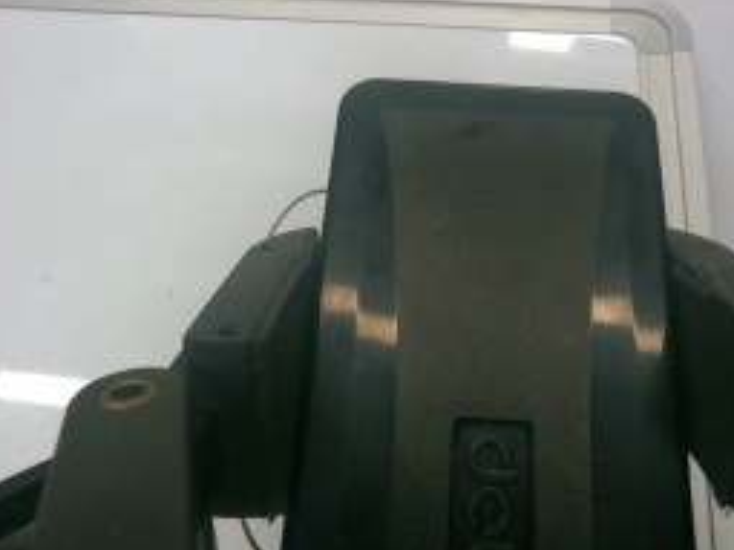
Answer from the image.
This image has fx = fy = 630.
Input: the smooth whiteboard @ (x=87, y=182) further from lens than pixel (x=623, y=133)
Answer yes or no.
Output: Yes.
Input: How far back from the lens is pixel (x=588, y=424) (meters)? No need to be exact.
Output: 0.07 meters.
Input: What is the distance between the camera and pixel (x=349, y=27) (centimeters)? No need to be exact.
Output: 22 centimeters.
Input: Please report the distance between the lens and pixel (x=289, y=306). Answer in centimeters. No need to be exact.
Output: 8 centimeters.
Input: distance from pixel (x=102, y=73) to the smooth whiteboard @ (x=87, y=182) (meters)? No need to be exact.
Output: 0.05 meters.
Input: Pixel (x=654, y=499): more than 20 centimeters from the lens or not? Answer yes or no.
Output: No.
